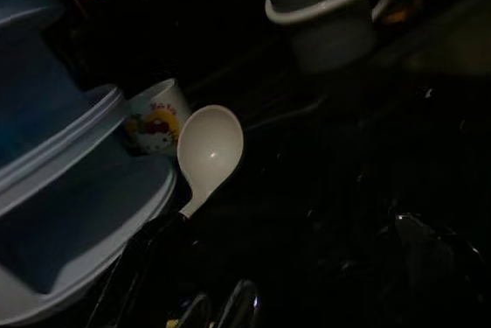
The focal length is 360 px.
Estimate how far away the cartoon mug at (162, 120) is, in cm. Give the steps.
Actual span ≈ 7.6 cm
Edge pixels: (131, 137), (188, 107)
Apparent span = √((188 − 131)² + (137 − 107)²) = 64 px
Depth = focal length × actual span ÷ apparent span = 360 × 7.6 ÷ 64 = 42.8 cm
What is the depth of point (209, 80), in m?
0.517
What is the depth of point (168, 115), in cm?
41.8
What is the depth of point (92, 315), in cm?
6.7
